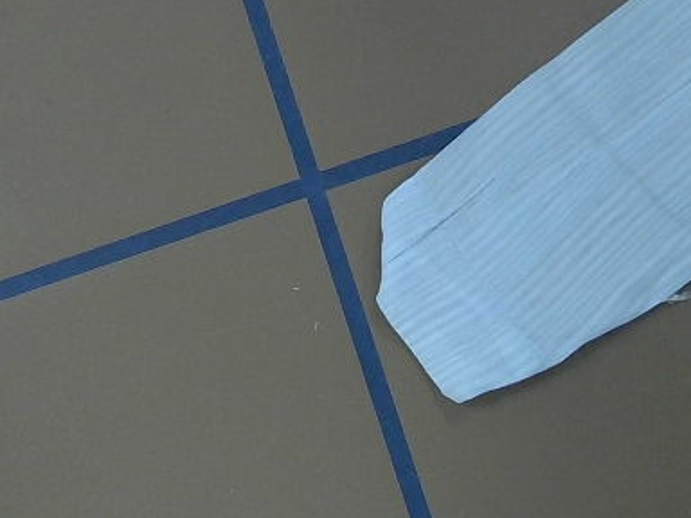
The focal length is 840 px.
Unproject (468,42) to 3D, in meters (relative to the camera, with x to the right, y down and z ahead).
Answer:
(0.061, -0.107, 0.414)

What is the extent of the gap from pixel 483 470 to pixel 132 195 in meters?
0.220

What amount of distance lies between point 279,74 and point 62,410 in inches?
7.94

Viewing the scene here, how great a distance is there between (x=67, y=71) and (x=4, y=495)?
21.9cm

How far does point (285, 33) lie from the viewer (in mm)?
422

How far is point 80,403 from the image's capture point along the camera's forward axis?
1.372ft

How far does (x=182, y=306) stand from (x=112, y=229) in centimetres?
5.4

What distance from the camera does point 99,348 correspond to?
0.419 m

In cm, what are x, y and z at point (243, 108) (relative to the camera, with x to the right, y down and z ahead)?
(-5.1, -7.6, 42.1)

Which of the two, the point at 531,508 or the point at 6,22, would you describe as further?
the point at 6,22

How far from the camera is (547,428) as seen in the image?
0.400 metres

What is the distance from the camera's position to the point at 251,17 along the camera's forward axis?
0.424m

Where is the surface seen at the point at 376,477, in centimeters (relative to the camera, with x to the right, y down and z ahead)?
(1.5, 10.6, 40.5)

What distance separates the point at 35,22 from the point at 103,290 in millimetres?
144

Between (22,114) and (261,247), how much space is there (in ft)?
0.470

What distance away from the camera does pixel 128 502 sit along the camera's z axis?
0.413 m

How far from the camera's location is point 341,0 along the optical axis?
42.1cm

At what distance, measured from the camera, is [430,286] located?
1.324 feet

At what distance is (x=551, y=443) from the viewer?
40.0 centimetres

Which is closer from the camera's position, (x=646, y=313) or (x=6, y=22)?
(x=646, y=313)
